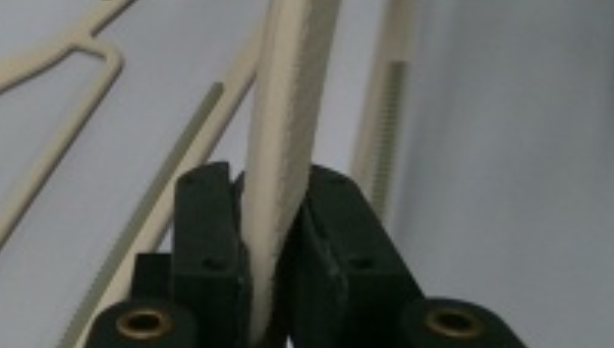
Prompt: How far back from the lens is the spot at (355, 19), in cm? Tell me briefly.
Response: Measured from the camera, the spot at (355, 19) is 30.7 cm away.

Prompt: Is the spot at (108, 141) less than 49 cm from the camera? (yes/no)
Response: Yes

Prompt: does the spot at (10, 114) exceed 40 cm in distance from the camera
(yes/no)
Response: No

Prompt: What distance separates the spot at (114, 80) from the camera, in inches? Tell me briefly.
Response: The range from the camera to the spot at (114, 80) is 11.0 in.

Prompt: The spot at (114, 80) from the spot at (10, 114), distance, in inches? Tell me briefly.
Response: The distance separating the spot at (114, 80) and the spot at (10, 114) is roughly 1.8 in.

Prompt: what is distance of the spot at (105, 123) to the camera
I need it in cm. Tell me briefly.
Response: The spot at (105, 123) has a depth from the camera of 26.6 cm.

